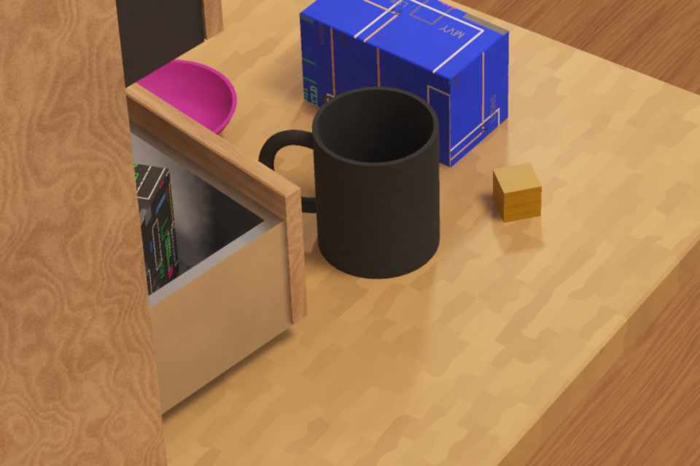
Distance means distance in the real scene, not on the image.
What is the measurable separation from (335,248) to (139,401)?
215 mm

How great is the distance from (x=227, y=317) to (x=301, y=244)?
0.063 metres

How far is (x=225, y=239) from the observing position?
5.055 feet

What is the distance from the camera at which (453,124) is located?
166.0cm

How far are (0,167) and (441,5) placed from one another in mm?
503

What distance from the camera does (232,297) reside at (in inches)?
58.83

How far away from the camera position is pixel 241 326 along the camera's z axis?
1515 millimetres

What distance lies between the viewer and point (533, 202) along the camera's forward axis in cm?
163.5

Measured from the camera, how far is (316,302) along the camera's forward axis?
158.9 cm

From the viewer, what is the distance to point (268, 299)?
1.522 m

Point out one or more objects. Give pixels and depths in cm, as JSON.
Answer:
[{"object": "mug", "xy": [370, 198], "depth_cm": 156.0}, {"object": "block", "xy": [517, 192], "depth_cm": 162.6}]

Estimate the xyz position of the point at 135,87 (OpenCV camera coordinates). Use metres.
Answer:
(-0.130, -0.089, 1.564)

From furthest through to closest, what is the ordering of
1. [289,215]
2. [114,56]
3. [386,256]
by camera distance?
[386,256], [289,215], [114,56]

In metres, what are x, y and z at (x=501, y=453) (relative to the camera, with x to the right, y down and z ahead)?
(0.087, 0.127, 1.487)

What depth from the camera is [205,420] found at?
1514mm

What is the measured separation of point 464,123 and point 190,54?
0.222 meters

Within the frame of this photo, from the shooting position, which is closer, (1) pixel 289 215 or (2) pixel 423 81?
(1) pixel 289 215

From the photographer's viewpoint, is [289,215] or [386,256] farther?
[386,256]
